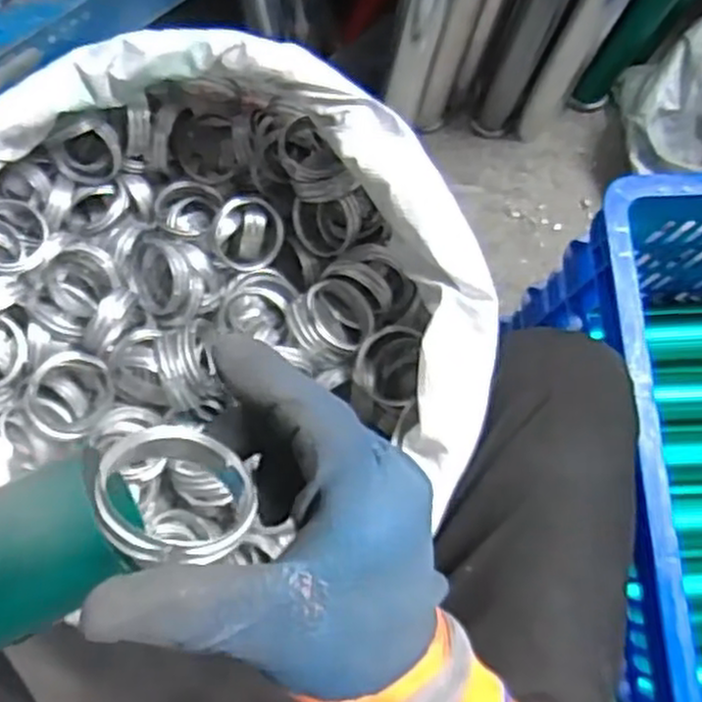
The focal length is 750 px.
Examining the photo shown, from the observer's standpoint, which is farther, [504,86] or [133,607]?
[504,86]

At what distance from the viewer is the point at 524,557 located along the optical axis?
463mm

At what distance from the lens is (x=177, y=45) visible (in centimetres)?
48.6

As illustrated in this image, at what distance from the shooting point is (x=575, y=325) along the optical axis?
25.81 inches

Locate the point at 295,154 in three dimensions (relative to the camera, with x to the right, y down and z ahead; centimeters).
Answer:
(-4.6, -16.2, 61.1)

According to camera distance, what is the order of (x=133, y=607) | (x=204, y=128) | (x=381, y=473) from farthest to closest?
1. (x=204, y=128)
2. (x=381, y=473)
3. (x=133, y=607)

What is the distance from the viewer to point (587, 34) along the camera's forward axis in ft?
2.671

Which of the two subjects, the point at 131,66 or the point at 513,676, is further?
the point at 131,66

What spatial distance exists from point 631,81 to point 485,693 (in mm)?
882

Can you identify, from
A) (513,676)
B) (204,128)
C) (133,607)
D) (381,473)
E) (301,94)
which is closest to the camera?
(133,607)

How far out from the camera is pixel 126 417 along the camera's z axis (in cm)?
54.6

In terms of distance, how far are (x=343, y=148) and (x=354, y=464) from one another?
29.4cm

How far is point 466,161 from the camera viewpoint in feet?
3.304

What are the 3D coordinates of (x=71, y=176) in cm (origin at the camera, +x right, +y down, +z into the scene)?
(-22.4, -13.9, 58.1)

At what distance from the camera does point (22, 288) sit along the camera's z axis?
0.557 m

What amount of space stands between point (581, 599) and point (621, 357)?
179mm

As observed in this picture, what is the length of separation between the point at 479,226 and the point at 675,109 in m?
0.264

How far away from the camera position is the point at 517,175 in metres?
1.001

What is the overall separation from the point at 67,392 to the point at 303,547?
353 mm

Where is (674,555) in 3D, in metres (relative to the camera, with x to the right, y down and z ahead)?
(0.214, 0.136, 0.514)

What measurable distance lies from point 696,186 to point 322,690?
48.2 centimetres

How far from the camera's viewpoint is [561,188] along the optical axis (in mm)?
991
